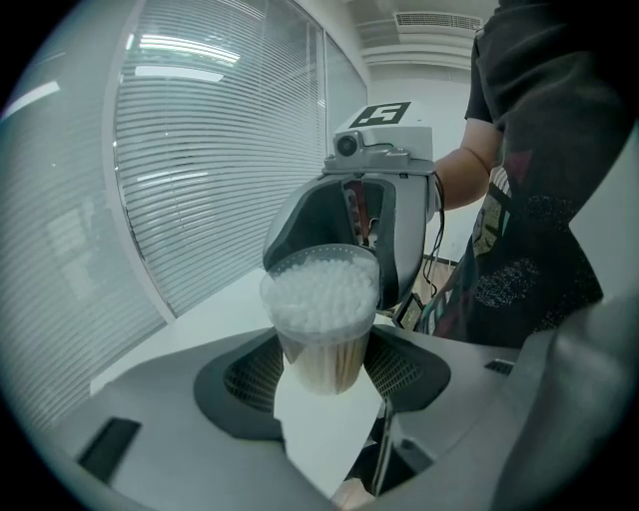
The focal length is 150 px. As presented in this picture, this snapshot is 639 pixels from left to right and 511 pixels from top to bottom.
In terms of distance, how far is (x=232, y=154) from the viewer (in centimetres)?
43.8

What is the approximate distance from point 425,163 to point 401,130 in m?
0.038

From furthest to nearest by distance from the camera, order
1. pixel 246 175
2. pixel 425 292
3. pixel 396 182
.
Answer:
1. pixel 425 292
2. pixel 246 175
3. pixel 396 182

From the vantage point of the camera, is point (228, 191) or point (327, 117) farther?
point (327, 117)

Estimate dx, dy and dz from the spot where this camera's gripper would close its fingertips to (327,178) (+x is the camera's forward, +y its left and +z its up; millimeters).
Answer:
(26, 0, 128)

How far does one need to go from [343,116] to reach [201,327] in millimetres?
1574

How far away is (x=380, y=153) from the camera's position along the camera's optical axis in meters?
0.116

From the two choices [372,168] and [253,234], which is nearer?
[372,168]

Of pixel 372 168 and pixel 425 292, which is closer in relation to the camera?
pixel 372 168

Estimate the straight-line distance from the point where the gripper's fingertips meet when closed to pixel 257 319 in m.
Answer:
0.368

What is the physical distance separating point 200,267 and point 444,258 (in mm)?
2737

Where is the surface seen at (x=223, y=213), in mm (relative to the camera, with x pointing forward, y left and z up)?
(482, 351, 153)

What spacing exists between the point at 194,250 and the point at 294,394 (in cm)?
51.1

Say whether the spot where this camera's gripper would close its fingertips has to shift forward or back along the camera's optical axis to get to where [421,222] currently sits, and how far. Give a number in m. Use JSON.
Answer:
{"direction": "back", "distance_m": 0.022}

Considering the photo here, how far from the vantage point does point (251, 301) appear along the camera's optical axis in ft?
1.506

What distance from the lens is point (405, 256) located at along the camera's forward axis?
78 millimetres

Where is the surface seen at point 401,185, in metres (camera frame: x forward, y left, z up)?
(0.105, -0.065, 0.056)

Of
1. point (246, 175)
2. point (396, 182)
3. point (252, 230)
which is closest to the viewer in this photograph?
point (396, 182)

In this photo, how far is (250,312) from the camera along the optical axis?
0.418 m

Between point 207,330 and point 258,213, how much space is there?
485mm

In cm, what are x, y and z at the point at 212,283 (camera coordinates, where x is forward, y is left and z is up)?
(49.4, 40.6, -10.9)

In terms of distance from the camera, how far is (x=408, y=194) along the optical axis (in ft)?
0.325

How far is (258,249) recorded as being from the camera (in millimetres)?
655

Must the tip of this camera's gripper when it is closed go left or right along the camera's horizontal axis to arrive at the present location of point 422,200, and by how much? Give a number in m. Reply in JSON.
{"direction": "right", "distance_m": 0.069}

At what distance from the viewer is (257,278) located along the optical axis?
56.8 centimetres

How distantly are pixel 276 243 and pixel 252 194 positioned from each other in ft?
1.882

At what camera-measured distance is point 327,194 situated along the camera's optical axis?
13.1cm
